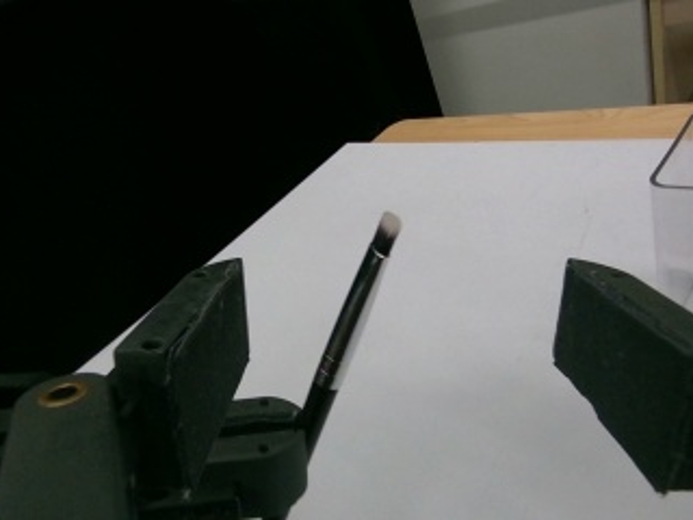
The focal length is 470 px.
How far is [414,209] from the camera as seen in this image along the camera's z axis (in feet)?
1.439

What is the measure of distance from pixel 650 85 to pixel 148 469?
1559 mm

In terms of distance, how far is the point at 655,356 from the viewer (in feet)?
0.248

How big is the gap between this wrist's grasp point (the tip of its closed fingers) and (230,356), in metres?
0.042

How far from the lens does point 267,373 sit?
34.8 centimetres

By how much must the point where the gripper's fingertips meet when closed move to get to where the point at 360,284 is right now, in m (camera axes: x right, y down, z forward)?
(-0.009, 0.000, 0.004)

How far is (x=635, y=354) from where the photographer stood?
8.0cm

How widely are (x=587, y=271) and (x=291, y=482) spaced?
9.4 centimetres

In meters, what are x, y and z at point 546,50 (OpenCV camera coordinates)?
(0.594, -0.620, 1.370)

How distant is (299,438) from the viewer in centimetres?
13.0

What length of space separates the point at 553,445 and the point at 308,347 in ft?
0.601

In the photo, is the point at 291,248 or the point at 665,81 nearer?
the point at 291,248

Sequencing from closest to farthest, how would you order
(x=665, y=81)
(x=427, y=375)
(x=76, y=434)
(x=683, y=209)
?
(x=76, y=434) < (x=683, y=209) < (x=427, y=375) < (x=665, y=81)

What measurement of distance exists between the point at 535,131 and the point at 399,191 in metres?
0.163

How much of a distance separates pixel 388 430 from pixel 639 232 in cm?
20.5

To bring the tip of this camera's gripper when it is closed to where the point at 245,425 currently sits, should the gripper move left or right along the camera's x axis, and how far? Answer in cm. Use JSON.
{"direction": "left", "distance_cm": 4.0}

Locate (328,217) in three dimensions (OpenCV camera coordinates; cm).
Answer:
(-1.9, -4.5, 49.8)

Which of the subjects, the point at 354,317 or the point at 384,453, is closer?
the point at 354,317

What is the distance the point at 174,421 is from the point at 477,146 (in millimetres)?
464

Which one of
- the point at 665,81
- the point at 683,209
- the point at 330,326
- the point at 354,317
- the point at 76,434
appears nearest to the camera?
the point at 76,434

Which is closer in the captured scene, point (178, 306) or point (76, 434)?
point (76, 434)

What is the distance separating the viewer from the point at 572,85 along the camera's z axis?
4.549ft

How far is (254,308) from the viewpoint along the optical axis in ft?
1.390

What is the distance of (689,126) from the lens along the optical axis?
19.7 centimetres

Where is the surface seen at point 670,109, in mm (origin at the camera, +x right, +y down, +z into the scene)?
(299, -139, 422)

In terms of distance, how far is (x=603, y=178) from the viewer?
1.172ft

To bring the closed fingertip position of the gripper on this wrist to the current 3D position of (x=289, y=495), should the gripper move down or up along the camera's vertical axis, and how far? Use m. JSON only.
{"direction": "down", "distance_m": 0.059}
